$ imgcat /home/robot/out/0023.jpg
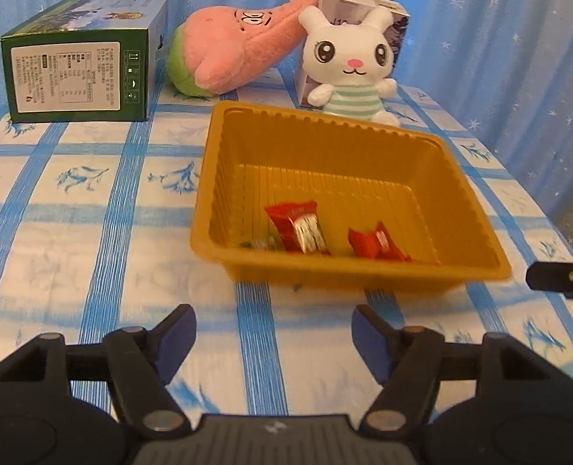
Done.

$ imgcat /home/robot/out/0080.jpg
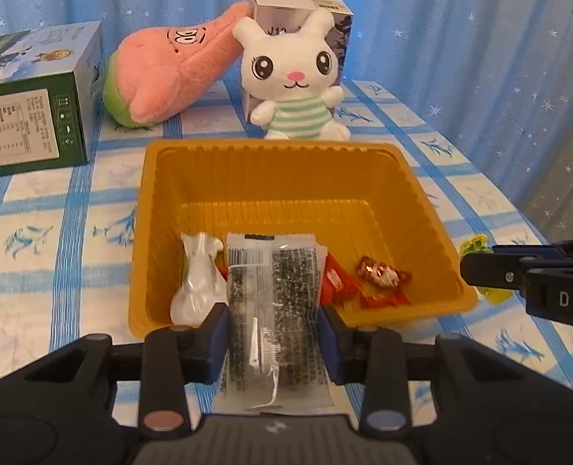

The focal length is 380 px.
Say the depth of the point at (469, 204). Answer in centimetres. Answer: About 48.8 cm
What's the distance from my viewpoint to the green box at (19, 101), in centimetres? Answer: About 34.3 cm
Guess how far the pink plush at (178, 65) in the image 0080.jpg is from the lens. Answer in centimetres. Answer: About 46.3 cm
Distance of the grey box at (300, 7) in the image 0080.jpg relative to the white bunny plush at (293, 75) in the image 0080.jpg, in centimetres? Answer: About 11.2 cm
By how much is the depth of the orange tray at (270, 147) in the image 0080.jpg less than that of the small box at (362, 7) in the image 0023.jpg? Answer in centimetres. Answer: 7.9 cm
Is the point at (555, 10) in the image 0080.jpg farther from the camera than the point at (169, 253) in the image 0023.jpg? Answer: Yes
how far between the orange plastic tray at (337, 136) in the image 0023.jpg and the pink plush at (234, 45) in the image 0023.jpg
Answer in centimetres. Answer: About 20.6 cm
